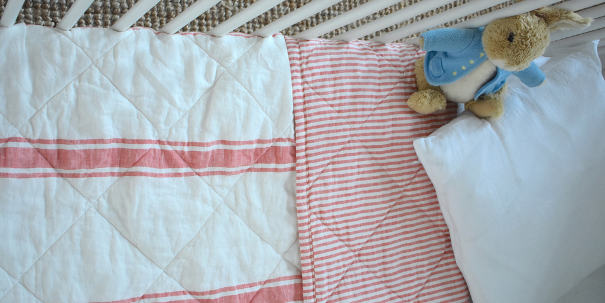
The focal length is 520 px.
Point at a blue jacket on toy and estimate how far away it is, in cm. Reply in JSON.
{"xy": [465, 58], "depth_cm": 65.4}
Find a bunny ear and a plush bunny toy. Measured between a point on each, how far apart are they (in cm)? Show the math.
Bunny ear: pixel (562, 19), depth ≈ 61.6 cm
Plush bunny toy: pixel (485, 60), depth ≈ 65.0 cm
Offset in the image plane ≈ 9.0 cm
Depth offset = 65.0 − 61.6 = 3.4 cm
Straight-line distance = √(offset in the image plane² + depth offset²) = √(9.0² + 3.4²) = 9.6 cm
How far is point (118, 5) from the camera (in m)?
0.712
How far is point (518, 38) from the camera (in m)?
0.605
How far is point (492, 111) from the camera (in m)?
0.708
